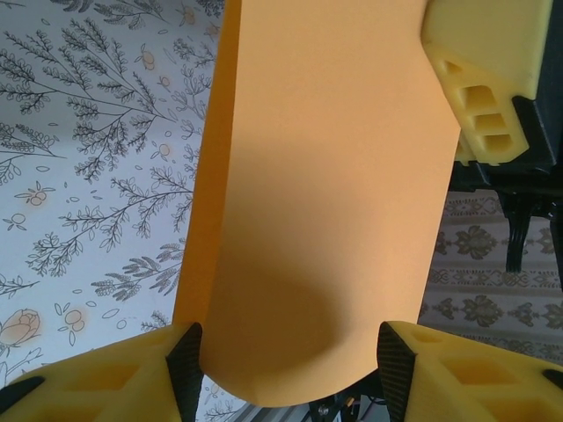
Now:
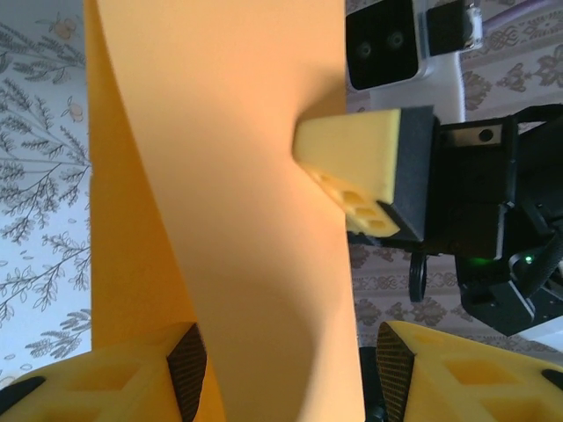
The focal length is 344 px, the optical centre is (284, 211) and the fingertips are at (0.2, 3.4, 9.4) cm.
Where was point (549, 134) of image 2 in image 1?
out of view
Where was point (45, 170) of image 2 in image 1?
[117, 114]
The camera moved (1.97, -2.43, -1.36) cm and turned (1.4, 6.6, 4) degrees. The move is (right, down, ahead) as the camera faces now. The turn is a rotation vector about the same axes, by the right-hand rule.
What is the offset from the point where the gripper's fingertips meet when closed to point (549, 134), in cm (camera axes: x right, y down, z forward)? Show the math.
In image 1: out of view, so can't triangulate
Estimated depth ≈ 19.2 cm
Right of the camera ≈ 15.0 cm
Down from the camera ≈ -4.3 cm
Offset = (right, down, depth) - fingertips = (15.0, -4.3, 19.2) - (0.2, 3.4, 9.4) = (14.8, -7.7, 9.8) cm
Would the fingertips close on that exact spot? no
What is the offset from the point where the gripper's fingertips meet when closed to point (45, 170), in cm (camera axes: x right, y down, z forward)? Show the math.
In image 1: (117, 114)
Lens distortion: small
Corrected for the turn = (117, 114) rotated by (-1.4, -6.6, -4) degrees = (60, 131)
Disparity in y = 131 - 170 = -39 px
Pixels from centre = 131 - 211 = -80 px
Depth = (focal length * move down - pixels from centre * move ahead) / disparity = (344 * (-2.43) - (-80) * (-1.36)) / (-39) = (-835.92 - 108.8) / (-39) = -944.72 / (-39) = 24.2 cm
Right of the camera ≈ -17.1 cm
Down from the camera ≈ -2.9 cm
Offset = (right, down, depth) - fingertips = (-17.1, -2.9, 24.2) - (0.2, 3.4, 9.4) = (-17.3, -6.3, 14.8) cm
Would the fingertips close on that exact spot? no
